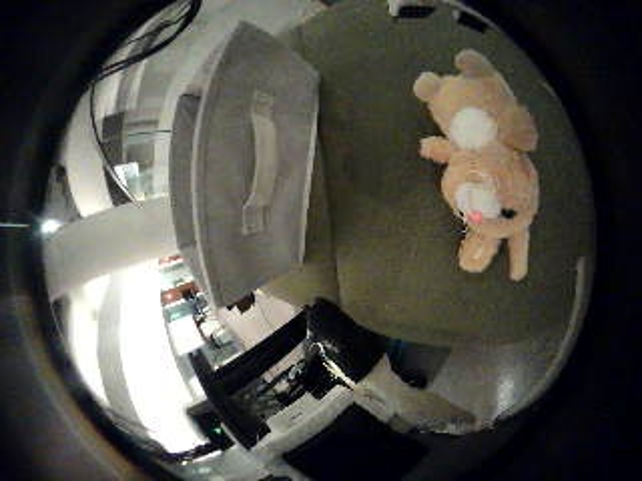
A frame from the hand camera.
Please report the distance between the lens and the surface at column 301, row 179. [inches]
Approximately 8.2 in.
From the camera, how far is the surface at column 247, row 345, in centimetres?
Approximately 282.2 cm.
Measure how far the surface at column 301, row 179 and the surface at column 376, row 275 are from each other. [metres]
Approximately 0.171 m.
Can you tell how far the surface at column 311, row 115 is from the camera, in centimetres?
Approximately 18.0 cm.
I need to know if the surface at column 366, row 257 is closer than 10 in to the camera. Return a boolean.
True
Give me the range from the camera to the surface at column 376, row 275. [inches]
Approximately 7.7 in.
